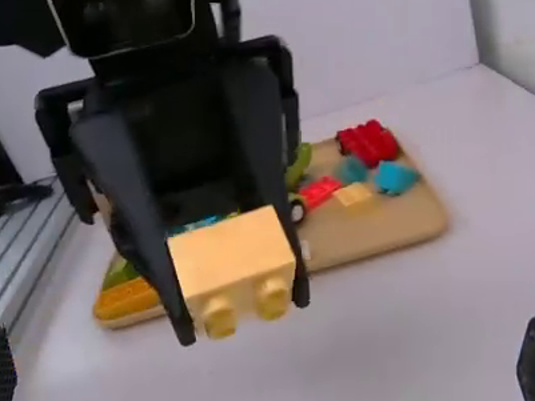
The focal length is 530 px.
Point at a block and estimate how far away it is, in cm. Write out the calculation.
Pixel: (234, 264)
Endpoints: (183, 291), (292, 255)
Size in the image = √((292 − 183)² + (291 − 255)²) = 115 px
Actual size ≈ 3.1 cm
Distance = focal length × actual size / size in the image = 530 × 3.1 / 115 = 14.3 cm
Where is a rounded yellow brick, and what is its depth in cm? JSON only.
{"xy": [272, 292], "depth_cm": 14.2}
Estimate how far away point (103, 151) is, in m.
0.175
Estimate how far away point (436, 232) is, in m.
0.496
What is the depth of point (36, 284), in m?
0.654
